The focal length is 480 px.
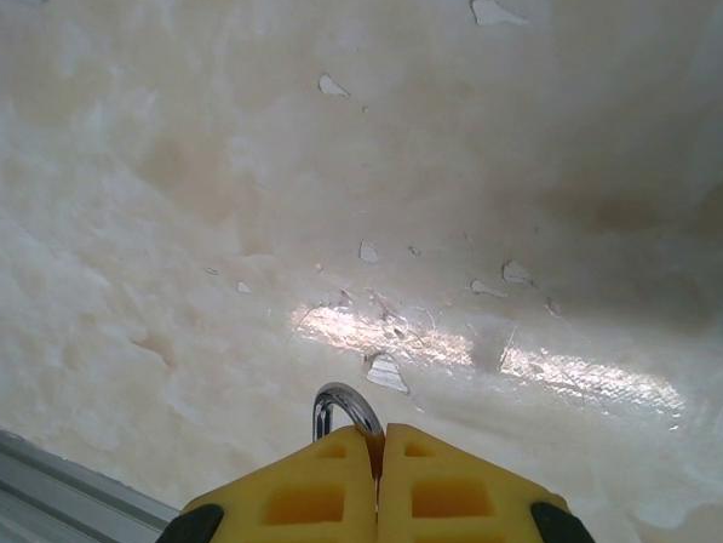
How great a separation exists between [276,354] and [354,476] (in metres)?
0.12

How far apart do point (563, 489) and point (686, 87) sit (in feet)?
0.39

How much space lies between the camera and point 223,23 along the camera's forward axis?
0.535 feet

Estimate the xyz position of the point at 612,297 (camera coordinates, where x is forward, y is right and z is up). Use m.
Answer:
(0.131, 0.070, -0.007)

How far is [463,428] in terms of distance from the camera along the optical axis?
0.519ft

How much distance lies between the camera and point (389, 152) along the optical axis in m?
0.15

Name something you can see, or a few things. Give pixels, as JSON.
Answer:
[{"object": "padlock", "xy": [344, 392]}]

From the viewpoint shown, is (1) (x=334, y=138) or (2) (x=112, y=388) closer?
(1) (x=334, y=138)

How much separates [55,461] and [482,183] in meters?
0.28

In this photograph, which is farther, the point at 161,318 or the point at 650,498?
the point at 161,318

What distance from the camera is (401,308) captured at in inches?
6.23

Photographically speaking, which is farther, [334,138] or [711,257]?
[334,138]

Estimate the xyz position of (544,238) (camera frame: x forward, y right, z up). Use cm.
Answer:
(13.5, 5.2, 0.9)

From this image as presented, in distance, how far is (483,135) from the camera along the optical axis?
5.34 inches

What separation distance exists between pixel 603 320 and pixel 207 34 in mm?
159

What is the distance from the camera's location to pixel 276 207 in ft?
0.56

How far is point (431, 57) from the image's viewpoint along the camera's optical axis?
137 millimetres

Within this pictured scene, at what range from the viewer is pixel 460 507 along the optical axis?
72 mm
